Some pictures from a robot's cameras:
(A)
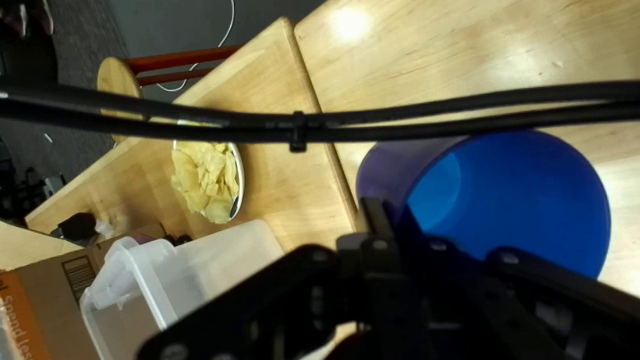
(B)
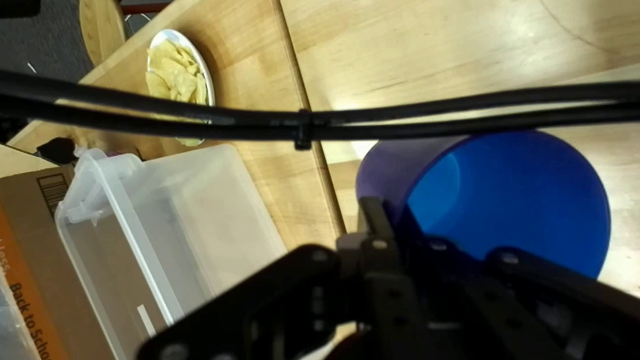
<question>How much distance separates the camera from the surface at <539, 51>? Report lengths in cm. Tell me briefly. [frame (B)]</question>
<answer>Maybe 25.3 cm.</answer>
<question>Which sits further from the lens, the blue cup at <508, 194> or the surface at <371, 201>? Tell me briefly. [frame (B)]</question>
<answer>The blue cup at <508, 194> is the more distant one.</answer>
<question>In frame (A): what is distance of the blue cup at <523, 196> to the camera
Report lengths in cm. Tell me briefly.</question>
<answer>19.3 cm.</answer>
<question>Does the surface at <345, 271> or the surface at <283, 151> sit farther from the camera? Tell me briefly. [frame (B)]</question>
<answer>The surface at <283, 151>, I'd say.</answer>
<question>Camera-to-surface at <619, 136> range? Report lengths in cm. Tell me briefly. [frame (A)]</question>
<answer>Estimated at 23.7 cm.</answer>
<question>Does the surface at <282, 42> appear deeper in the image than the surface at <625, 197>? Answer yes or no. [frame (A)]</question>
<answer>yes</answer>
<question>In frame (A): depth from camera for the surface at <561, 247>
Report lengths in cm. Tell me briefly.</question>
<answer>I'd estimate 17.8 cm.</answer>
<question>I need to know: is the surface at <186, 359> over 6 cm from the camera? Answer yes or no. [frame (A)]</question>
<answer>yes</answer>
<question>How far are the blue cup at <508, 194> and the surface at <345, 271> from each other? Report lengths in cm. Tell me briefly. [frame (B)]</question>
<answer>It comes to 11.7 cm.</answer>
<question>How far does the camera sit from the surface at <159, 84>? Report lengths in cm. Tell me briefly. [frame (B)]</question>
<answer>The depth is 52.2 cm.</answer>
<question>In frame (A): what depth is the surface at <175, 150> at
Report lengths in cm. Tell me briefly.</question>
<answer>52.5 cm from the camera.</answer>
